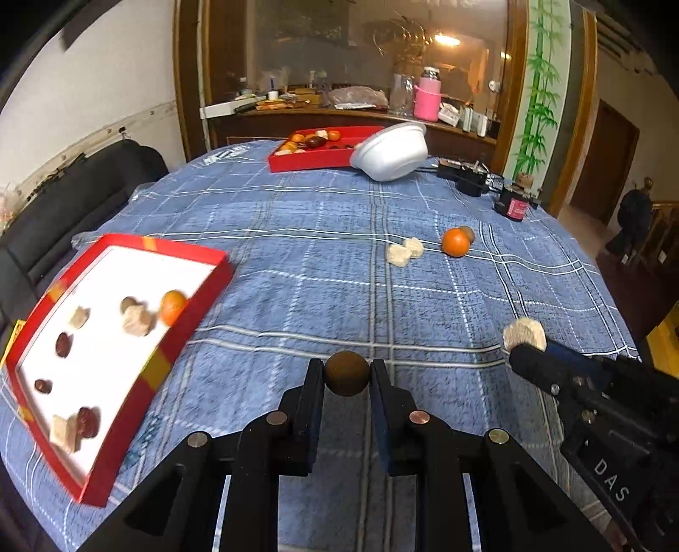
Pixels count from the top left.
- Is the small round brown fruit located at column 345, row 370's width under 4 centimetres?
- yes
- how far away is the white bowl located at column 397, row 150 from the orange located at column 456, row 244
- 18.9 centimetres
- What's the 3D distance the small round brown fruit located at column 345, row 370 to the red-rimmed white tray located at column 130, row 370?
- 18.8 centimetres
- Checking: how far is the red-rimmed white tray located at column 130, row 370 from my camera right now?
- 16.2 centimetres
- Report the depth value at the small round brown fruit located at column 345, row 370.
- 11.0 centimetres
